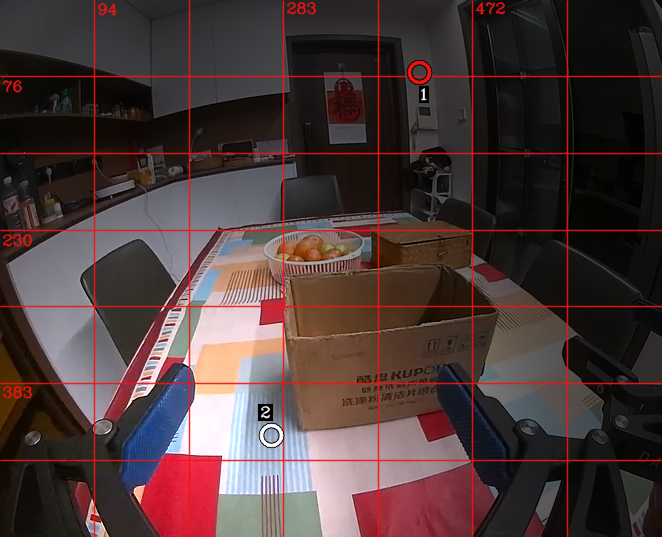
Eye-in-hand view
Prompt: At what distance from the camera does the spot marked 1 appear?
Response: 82 in

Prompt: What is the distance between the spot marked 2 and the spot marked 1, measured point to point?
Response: 108 in

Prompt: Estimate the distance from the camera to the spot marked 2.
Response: 13 in

